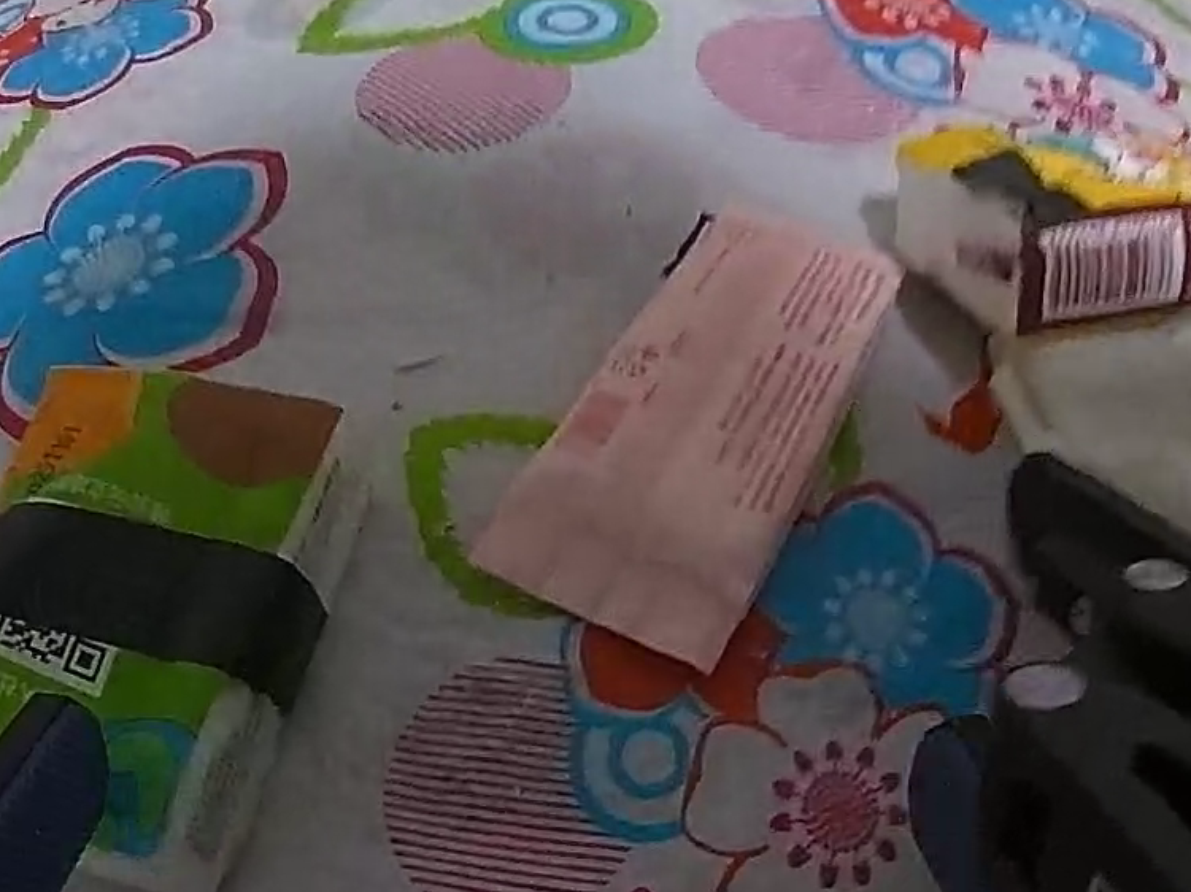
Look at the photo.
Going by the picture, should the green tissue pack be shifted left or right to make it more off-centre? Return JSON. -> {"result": "left"}
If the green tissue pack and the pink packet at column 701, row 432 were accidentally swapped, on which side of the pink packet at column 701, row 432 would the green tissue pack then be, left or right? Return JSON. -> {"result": "right"}
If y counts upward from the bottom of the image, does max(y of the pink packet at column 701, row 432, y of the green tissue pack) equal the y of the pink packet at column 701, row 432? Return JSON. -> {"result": "yes"}
